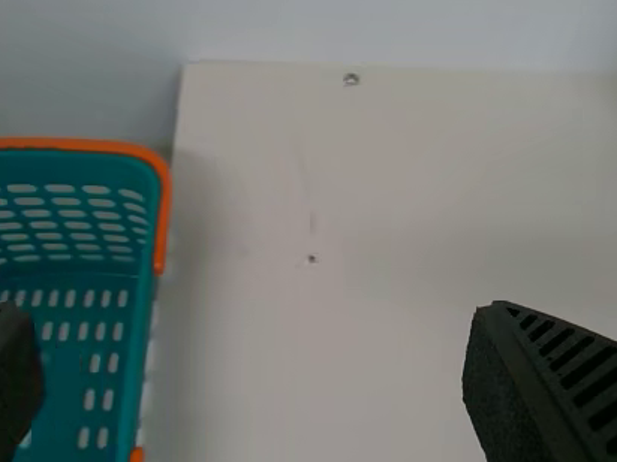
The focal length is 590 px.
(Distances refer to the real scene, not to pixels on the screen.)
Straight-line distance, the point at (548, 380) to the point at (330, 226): 41.7 cm.
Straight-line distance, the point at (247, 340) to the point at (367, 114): 25.2 cm.
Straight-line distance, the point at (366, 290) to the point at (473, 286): 9.0 cm.
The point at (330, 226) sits 50.5 cm from the camera.
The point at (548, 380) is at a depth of 8.9 cm.
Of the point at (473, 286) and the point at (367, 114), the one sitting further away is the point at (367, 114).
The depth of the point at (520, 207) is 52.5 cm.
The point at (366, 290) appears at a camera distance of 47.6 cm.
